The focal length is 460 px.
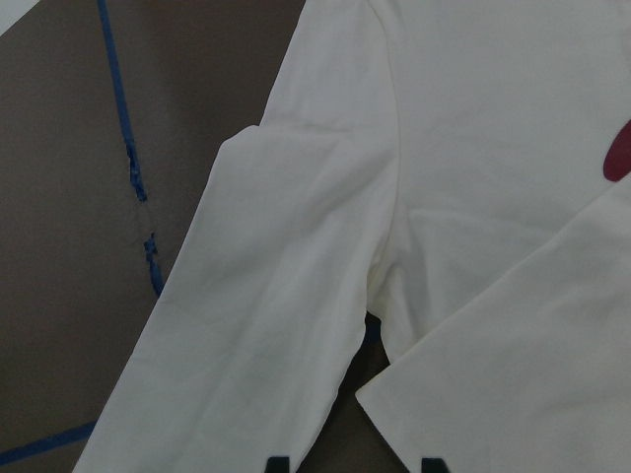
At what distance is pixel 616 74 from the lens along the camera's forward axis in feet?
0.703

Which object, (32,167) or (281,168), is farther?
(32,167)

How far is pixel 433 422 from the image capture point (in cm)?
22.5

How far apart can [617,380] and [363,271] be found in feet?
0.415

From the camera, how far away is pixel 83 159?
0.379 m

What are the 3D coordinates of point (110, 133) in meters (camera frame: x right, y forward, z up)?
(-0.166, 0.368, 0.082)

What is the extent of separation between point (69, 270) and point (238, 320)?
168 millimetres

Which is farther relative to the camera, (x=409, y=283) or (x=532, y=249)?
(x=409, y=283)

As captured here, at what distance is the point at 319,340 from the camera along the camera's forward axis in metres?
0.259

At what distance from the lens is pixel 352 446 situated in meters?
0.243

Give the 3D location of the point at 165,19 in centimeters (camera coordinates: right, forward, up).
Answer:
(-12.0, 36.2, 17.2)

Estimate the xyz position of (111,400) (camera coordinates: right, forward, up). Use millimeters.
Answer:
(-144, 320, -117)

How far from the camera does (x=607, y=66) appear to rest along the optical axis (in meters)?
0.217

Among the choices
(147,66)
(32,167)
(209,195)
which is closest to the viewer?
(209,195)

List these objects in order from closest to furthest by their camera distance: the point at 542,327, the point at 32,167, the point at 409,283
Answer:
the point at 542,327
the point at 409,283
the point at 32,167

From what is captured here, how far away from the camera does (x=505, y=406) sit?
212 millimetres

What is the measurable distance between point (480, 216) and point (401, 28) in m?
0.123

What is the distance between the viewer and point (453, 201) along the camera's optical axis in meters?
0.239

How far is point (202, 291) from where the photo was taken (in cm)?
30.3

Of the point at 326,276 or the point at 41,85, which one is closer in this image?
the point at 326,276

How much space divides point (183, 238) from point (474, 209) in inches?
7.61

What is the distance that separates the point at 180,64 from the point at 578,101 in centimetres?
27.0

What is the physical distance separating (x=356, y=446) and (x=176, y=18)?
33.1 cm
